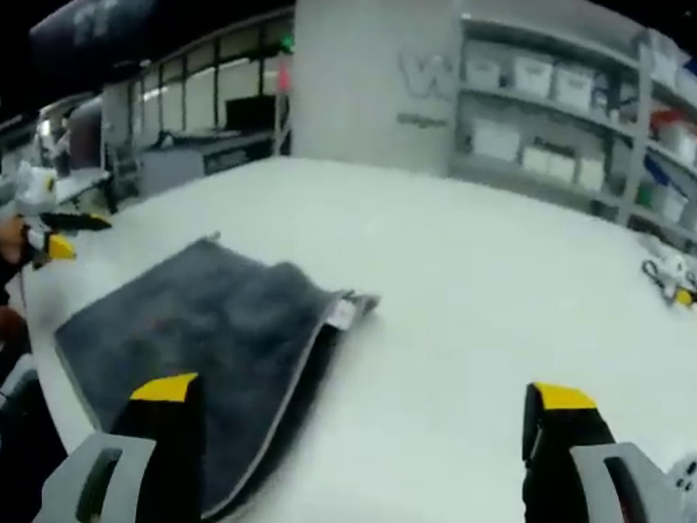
Which of these is closer to the viewer: the spot at pixel (304, 267) or the spot at pixel (376, 62)?
A) the spot at pixel (304, 267)
B) the spot at pixel (376, 62)
A) the spot at pixel (304, 267)
Which of these is closer to the viewer: the spot at pixel (409, 295) or the spot at pixel (498, 188)?
A) the spot at pixel (498, 188)
B) the spot at pixel (409, 295)
B) the spot at pixel (409, 295)
Which of these is closer to the viewer: the spot at pixel (561, 212) or the spot at pixel (136, 194)?
A) the spot at pixel (561, 212)
B) the spot at pixel (136, 194)
A) the spot at pixel (561, 212)
